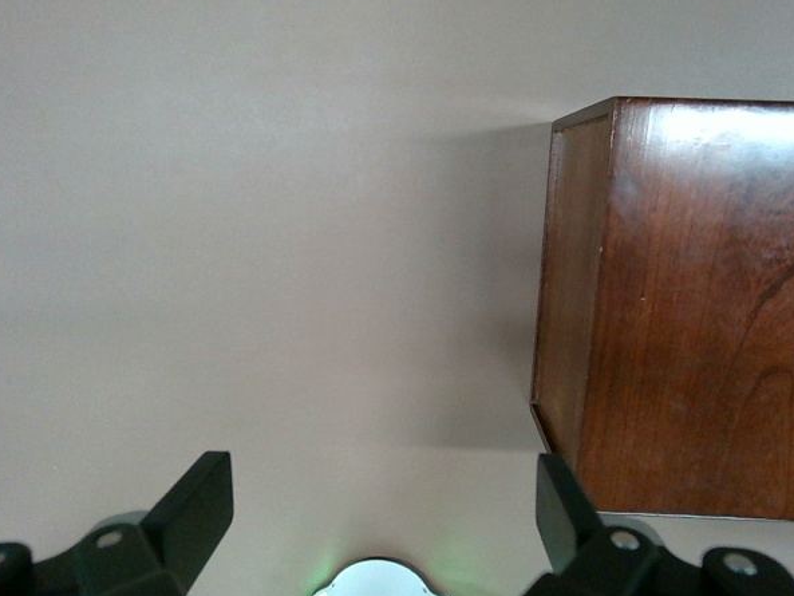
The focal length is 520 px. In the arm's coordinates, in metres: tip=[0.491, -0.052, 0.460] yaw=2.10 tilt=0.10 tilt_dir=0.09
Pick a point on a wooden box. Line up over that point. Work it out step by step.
Wooden box: pixel (687, 389)
Going straight down, the gripper lands at: (424, 268)
Gap right in the image ≈ 0.218 m
Gap up in the image ≈ -0.072 m
Image right, in the arm's axes = (cos(yaw), sin(yaw)) = (cos(2.10), sin(2.10)) = (-0.505, 0.863)
Image up, in the arm's axes = (-sin(yaw), cos(yaw)) = (-0.863, -0.505)
Move = gap right × image right + gap up × image up = 0.218 × (-0.505, 0.863) + (-0.072) × (-0.863, -0.505) = (-0.048, 0.224) m
New position = tip + move = (0.491, -0.052) + (-0.048, 0.224) = (0.443, 0.172) m
Length of the move = √((-0.048)² + 0.224²) = 0.229 m
Lined up before moving (within 0.02 m)? 0.229 ≥ 0.02, so no
